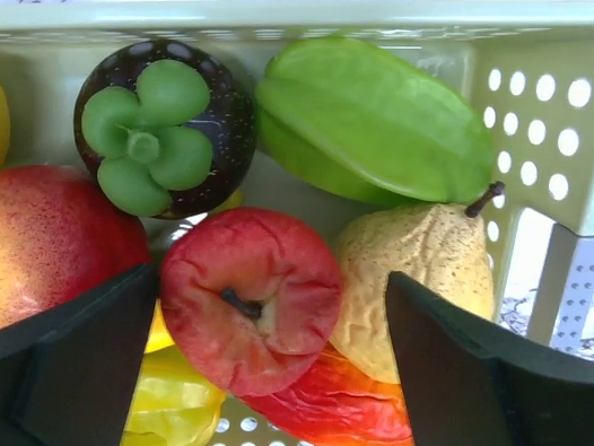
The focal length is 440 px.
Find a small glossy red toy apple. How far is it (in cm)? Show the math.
Pixel: (249, 309)
Opposite edges: (187, 233), (314, 360)
Size in the image = √((314 - 187)² + (360 - 233)²) = 180 px
Actual size ≈ 5.9 cm
Depth = focal length × actual size / size in the image = 440 × 5.9 / 180 = 14.4 cm
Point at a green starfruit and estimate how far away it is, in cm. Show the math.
Pixel: (373, 119)
Opposite edges: (346, 197), (405, 62)
Size in the image = √((405 - 346)² + (197 - 62)²) = 147 px
Actual size ≈ 5.4 cm
Depth = focal length × actual size / size in the image = 440 × 5.4 / 147 = 16.2 cm
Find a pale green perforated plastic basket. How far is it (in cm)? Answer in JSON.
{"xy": [262, 14], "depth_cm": 10.6}
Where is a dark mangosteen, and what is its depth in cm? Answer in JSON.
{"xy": [165, 123], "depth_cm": 13.7}
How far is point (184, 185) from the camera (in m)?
0.143
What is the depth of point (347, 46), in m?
0.151
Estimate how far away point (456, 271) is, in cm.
15.3
